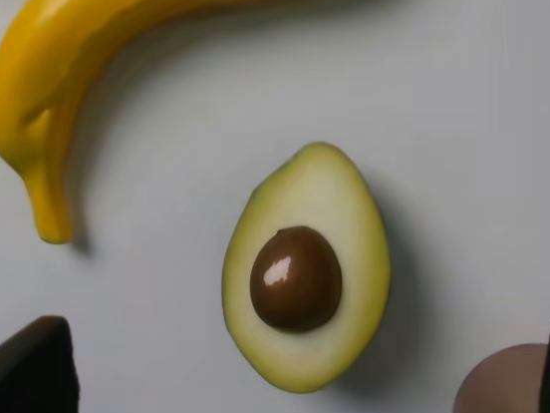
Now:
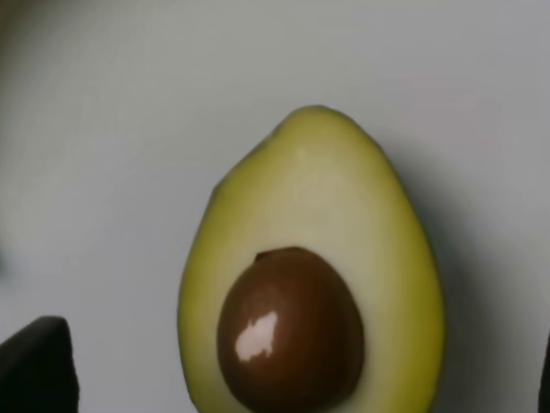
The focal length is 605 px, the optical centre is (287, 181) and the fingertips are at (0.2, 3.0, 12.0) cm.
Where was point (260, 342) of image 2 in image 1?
[280, 273]
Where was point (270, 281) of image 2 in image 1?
[286, 241]
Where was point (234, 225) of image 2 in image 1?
[264, 211]
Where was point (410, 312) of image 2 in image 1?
[372, 265]
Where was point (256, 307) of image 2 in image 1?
[278, 254]
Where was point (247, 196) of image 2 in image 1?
[273, 192]
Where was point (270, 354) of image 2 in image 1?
[285, 280]
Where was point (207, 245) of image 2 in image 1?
[245, 224]
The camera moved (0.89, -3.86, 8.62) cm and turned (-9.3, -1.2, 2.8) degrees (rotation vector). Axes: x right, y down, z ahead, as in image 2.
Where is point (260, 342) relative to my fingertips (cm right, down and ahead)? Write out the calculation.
In image 1: (280, 273)
Lens distortion: small
Corrected for the turn = (280, 273) rotated by (9.3, 1.2, -2.8) degrees = (295, 174)
Parallax in y = 174 - 342 = -168 px
Pixels from centre = 174 - 181 = -7 px
Depth = (focal length * move down - pixels from centre * move ahead) / parallax = (605 * (-3.86) - (-7) * 8.62) / (-168) = (-2335.3 - (-60.34)) / (-168) = -2274.96 / (-168) = 13.5 cm
Right of the camera = (x - centre x) * depth / focal length = (260 - 287) * 13.5 / 605 = -0.6 cm
Down from the camera = (y - centre y) * depth / focal length = (342 - 181) * 13.5 / 605 = 3.6 cm
Offset = (right, down, depth) - fingertips = (-0.6, 3.6, 13.5) - (0.2, 3.0, 12.0) = (-0.8, 0.6, 1.5) cm
Between the fingers? maybe
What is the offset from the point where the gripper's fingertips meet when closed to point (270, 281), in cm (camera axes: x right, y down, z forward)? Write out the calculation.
In image 1: (286, 241)
Lens distortion: small
Corrected for the turn = (286, 241) rotated by (9.3, 1.2, -2.8) degrees = (299, 142)
Parallax in y = 142 - 281 = -139 px
Pixels from centre = 142 - 181 = -39 px
Depth = (focal length * move down - pixels from centre * move ahead) / parallax = (605 * (-3.86) - (-39) * 8.62) / (-139) = (-2335.3 - (-336.18)) / (-139) = -1999.12 / (-139) = 14.4 cm
Right of the camera = (x - centre x) * depth / focal length = (270 - 287) * 14.4 / 605 = -0.4 cm
Down from the camera = (y - centre y) * depth / focal length = (281 - 181) * 14.4 / 605 = 2.4 cm
Offset = (right, down, depth) - fingertips = (-0.4, 2.4, 14.4) - (0.2, 3.0, 12.0) = (-0.6, -0.6, 2.4) cm
Between the fingers? no
